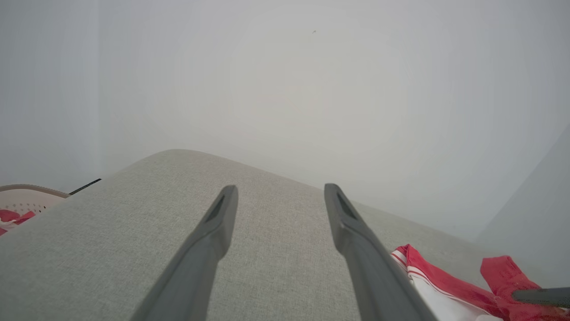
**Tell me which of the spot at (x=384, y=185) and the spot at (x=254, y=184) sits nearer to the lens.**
the spot at (x=254, y=184)

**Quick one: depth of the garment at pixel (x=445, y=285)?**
0.301 m

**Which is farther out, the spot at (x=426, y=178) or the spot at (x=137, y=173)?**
the spot at (x=426, y=178)

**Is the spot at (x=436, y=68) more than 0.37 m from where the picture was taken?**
yes

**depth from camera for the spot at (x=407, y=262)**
0.317 m

